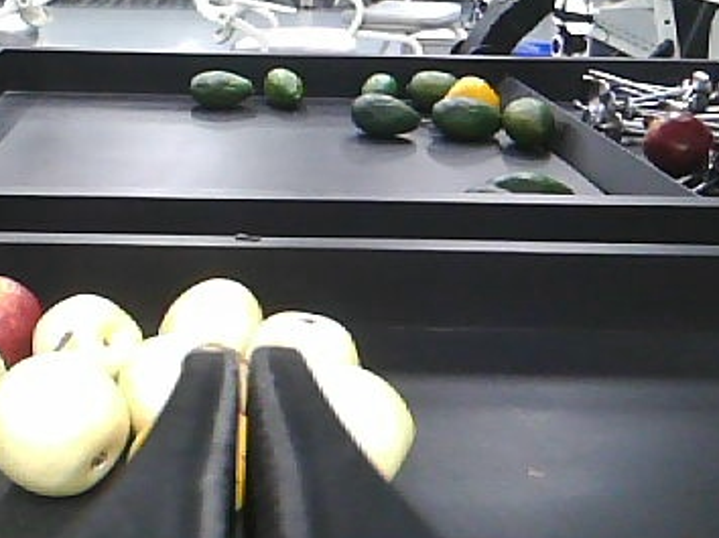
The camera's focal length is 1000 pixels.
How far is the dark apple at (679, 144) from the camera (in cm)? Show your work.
Physical span: about 7.3 cm
Endpoints: (653, 124), (705, 163)
Span in the image = sqrt((705 - 653)^2 + (163 - 124)^2) = 65 px
Distance = focal length * physical span / span in the image = 1000 * 7.3 / 65 = 112.3 cm
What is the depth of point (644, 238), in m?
0.906
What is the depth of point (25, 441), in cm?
57.0
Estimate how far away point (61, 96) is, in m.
1.546
